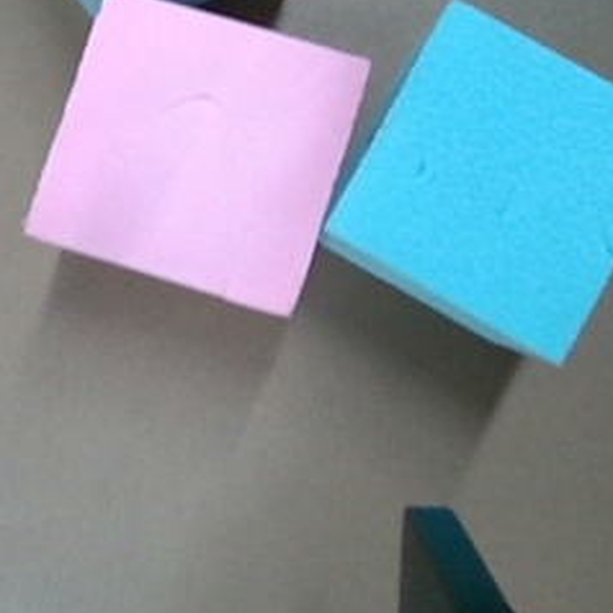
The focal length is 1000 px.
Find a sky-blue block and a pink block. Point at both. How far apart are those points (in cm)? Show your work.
Sky-blue block: at (500, 194), depth ~ 21.6 cm
Pink block: at (202, 137), depth ~ 22.3 cm
Gap in the image plane ~ 6.6 cm
Depth gap = 22.3 - 21.6 = 0.7 cm
Distance = sqrt(gap in the image plane**2 + depth gap**2) = sqrt(6.6**2 + 0.7**2) = 6.6 cm
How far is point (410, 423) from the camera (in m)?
0.27
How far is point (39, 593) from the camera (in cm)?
27.7
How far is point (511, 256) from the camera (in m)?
0.21
